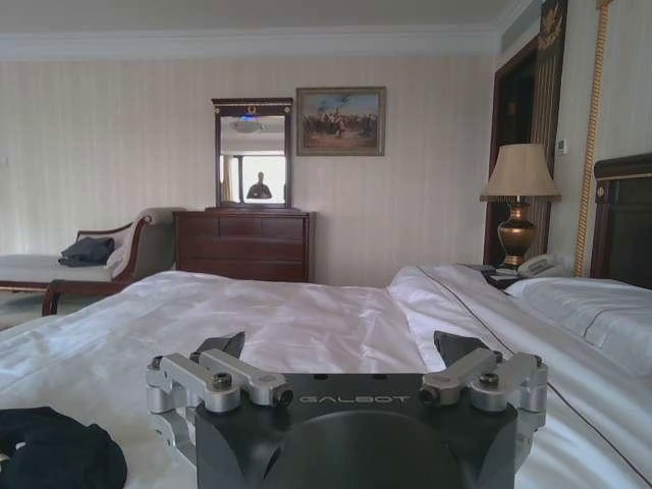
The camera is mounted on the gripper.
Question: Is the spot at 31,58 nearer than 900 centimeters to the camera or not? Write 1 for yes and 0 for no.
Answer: 1

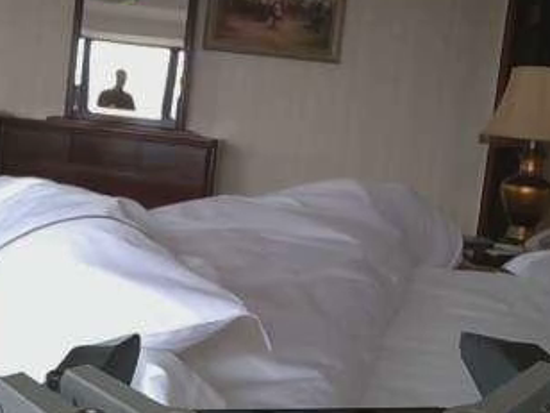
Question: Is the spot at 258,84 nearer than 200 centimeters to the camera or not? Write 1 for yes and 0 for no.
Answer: 0

